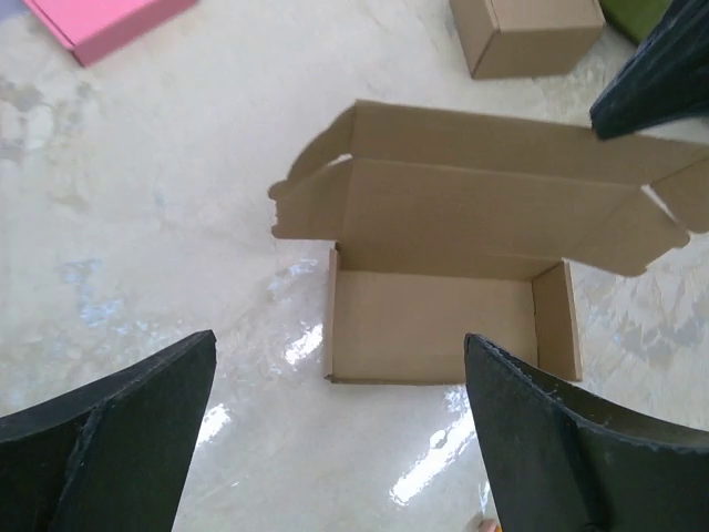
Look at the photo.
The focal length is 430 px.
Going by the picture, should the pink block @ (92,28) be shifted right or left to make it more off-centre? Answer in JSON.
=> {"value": "left"}
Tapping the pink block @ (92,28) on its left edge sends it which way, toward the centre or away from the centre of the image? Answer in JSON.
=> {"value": "toward the centre"}
